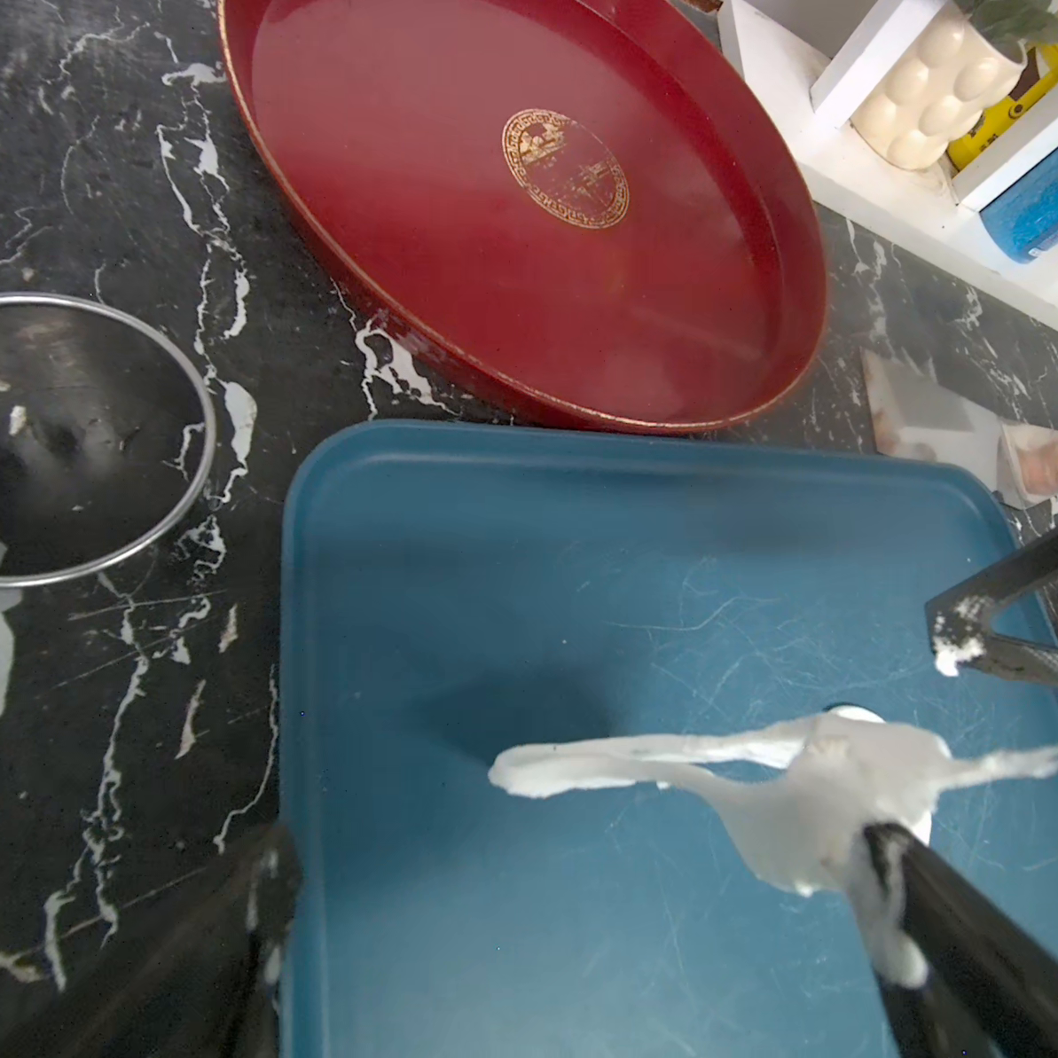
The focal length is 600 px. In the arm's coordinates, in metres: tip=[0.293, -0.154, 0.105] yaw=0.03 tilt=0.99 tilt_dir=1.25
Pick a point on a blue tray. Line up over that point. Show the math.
Blue tray: pixel (531, 585)
Going straight down, the gripper lands at: (433, 838)
Gap right in the picture ≈ 0.027 m
Gap up in the picture ≈ 0.074 m
Picture right, in the arm's axes = (cos(yaw), sin(yaw)) = (cos(0.03), sin(0.03)) = (1.000, 0.030)
Picture up, in the arm's axes = (-sin(yaw), cos(yaw)) = (-0.030, 1.000)
Move = gap right × picture right + gap up × picture up = 0.027 × (1.000, 0.030) + 0.074 × (-0.030, 1.000) = (0.025, 0.075) m
Target = tip + move = (0.293, -0.154) + (0.025, 0.075) = (0.318, -0.079) m
Distance to move = √(0.025² + 0.075²) = 0.079 m
Lined up to begin with (within 0.02 m)? 0.079 ≥ 0.02, so no
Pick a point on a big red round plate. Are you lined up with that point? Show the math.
Big red round plate: pixel (531, 164)
Going straight down, the gripper lands at: (433, 838)
Gap right in the picture ≈ 0.020 m
Gap up in the picture ≈ 0.276 m
Picture right, in the arm's axes = (cos(yaw), sin(yaw)) = (cos(0.03), sin(0.03)) = (1.000, 0.030)
Picture up, in the arm's axes = (-sin(yaw), cos(yaw)) = (-0.030, 1.000)
Move = gap right × picture right + gap up × picture up = 0.020 × (1.000, 0.030) + 0.276 × (-0.030, 1.000) = (0.012, 0.277) m
Target = tip + move = (0.293, -0.154) + (0.012, 0.277) = (0.305, 0.123) m
Distance to move = √(0.012² + 0.277²) = 0.277 m
Lined up (within 0.02 m)? 0.277 ≥ 0.02, so no
